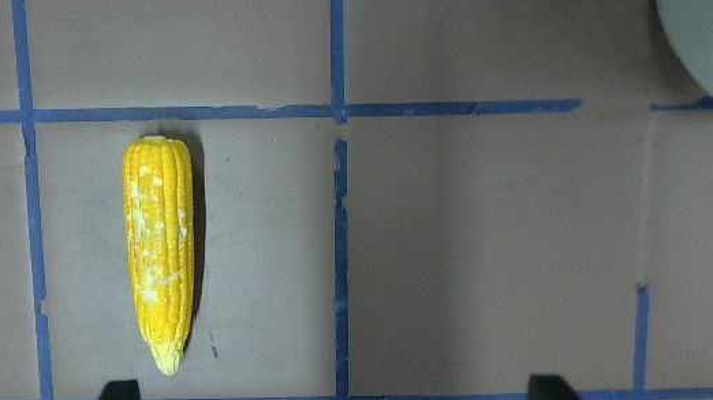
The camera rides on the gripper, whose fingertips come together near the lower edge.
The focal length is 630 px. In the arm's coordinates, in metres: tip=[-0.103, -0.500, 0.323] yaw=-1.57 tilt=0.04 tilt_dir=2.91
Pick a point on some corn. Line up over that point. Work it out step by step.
Corn: pixel (159, 201)
Where the gripper would land: (299, 180)
Error right in the image ≈ -0.100 m
Error up in the image ≈ -0.007 m
Image right, in the arm's axes = (cos(yaw), sin(yaw)) = (cos(-1.57), sin(-1.57)) = (0.001, -1.000)
Image up, in the arm's axes = (-sin(yaw), cos(yaw)) = (1.000, 0.001)
Move = error right * image right + error up * image up = -0.100 * (0.001, -1.000) + (-0.007) * (1.000, 0.001) = (-0.007, 0.100) m
Goal = tip + move = (-0.103, -0.500) + (-0.007, 0.100) = (-0.110, -0.400) m
Length of the move = sqrt((-0.007)^2 + 0.100^2) = 0.100 m
Lined up before moving (within 0.02 m)? 0.100 >= 0.02, so no
